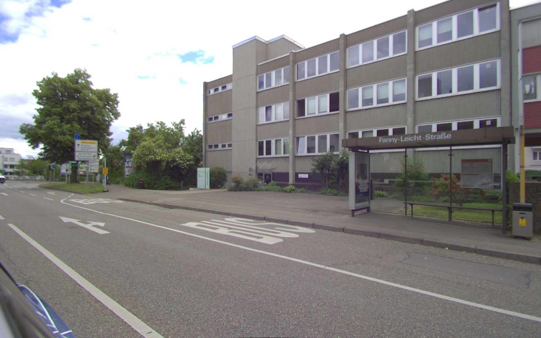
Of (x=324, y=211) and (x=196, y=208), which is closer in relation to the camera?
(x=324, y=211)

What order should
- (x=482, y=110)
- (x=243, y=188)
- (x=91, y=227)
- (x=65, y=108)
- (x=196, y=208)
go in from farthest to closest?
1. (x=65, y=108)
2. (x=243, y=188)
3. (x=482, y=110)
4. (x=196, y=208)
5. (x=91, y=227)

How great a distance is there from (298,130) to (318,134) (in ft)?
7.00

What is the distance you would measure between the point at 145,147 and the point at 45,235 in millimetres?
22096

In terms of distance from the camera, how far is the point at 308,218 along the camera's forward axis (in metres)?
9.92

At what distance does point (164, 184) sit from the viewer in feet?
98.7

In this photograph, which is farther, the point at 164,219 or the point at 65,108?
the point at 65,108

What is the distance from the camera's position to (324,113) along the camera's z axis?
23.5 m

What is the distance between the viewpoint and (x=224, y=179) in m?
26.1

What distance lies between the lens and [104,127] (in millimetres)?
38068

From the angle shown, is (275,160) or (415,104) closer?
(415,104)

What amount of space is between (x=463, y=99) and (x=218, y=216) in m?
16.0

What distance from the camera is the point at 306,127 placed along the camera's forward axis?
2431cm

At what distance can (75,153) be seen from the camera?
34.2 m

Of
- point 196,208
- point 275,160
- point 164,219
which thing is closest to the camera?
point 164,219

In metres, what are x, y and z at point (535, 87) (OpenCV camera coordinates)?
(14.99, -4.36, 15.67)

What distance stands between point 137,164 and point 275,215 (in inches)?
884

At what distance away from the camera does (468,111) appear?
16.7m

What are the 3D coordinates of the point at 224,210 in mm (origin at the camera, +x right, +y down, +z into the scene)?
(-1902, 1882, 12704)

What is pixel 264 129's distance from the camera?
27.5 m

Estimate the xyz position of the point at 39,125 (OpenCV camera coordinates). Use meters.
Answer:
(-26.75, -4.89, 33.14)

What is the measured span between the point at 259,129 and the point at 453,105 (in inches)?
641

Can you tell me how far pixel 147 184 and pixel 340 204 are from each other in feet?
67.9
